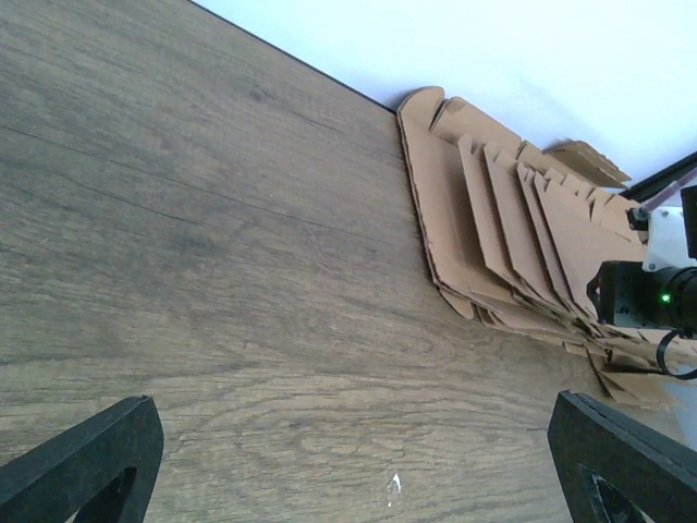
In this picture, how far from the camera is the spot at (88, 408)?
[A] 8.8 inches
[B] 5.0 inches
[A] 8.8 inches
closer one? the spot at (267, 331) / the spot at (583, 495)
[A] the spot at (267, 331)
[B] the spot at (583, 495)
[B] the spot at (583, 495)
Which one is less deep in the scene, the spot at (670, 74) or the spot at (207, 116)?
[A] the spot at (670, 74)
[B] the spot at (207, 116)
[B] the spot at (207, 116)
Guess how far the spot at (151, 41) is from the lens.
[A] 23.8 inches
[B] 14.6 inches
[B] 14.6 inches
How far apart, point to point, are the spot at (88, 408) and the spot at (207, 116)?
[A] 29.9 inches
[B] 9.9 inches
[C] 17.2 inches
[B] 9.9 inches
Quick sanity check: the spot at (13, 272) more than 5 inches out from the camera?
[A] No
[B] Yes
[B] Yes
